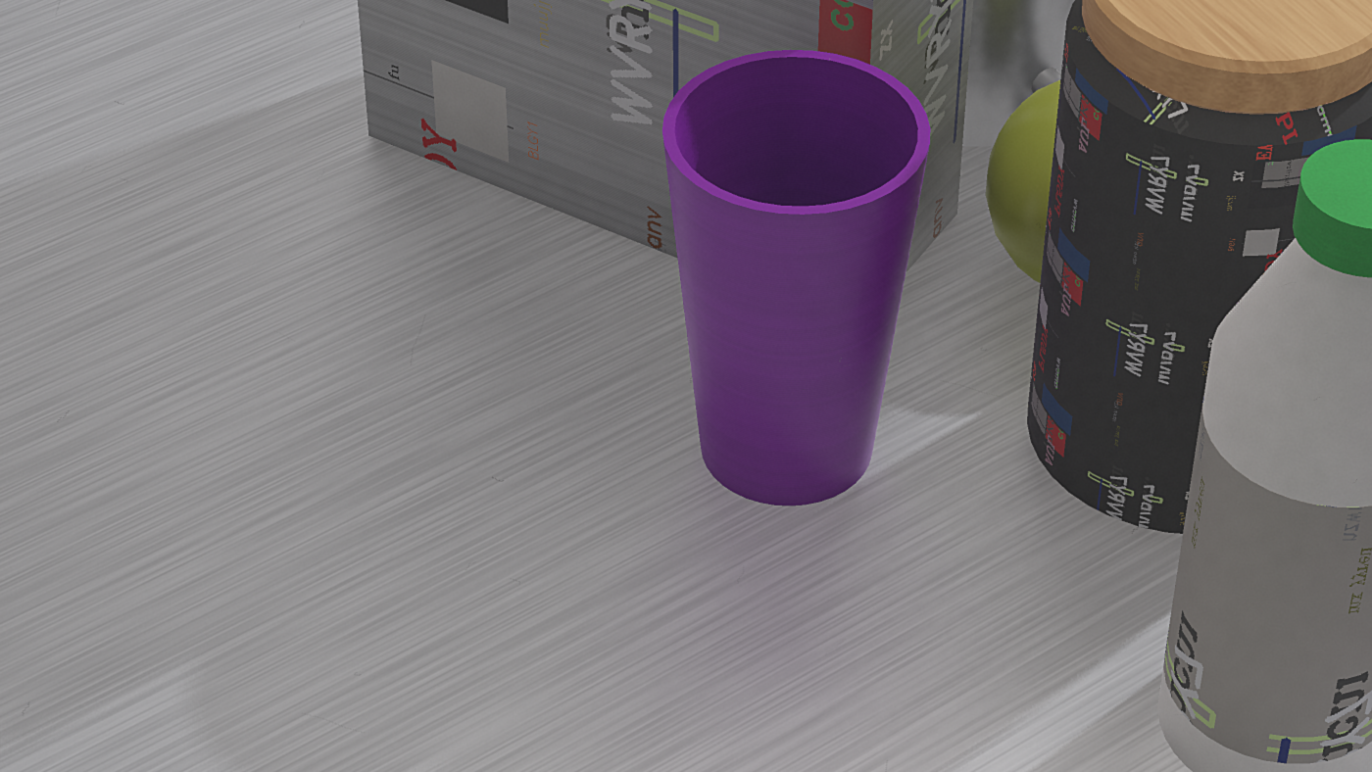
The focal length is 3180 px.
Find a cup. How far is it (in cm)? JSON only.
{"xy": [792, 270], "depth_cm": 76.4}
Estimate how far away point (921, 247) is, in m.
0.90
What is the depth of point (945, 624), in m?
0.80
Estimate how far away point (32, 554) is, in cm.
81.5
